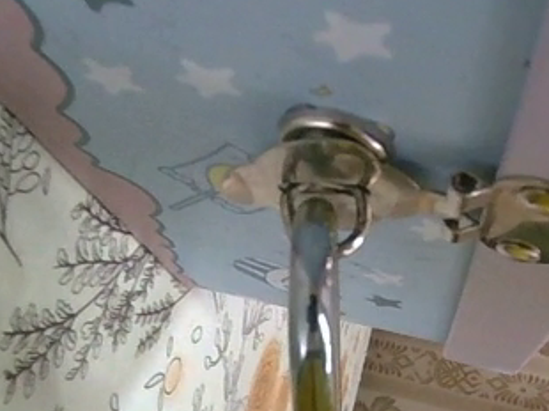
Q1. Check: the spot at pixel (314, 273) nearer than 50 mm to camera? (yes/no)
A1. no

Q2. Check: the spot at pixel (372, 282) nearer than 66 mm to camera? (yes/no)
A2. no

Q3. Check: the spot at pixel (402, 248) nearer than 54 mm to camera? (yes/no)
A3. no

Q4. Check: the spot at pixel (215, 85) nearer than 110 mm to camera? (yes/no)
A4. yes

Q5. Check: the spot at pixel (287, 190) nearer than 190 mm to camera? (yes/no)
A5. yes

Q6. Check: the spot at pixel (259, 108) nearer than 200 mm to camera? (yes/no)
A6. yes

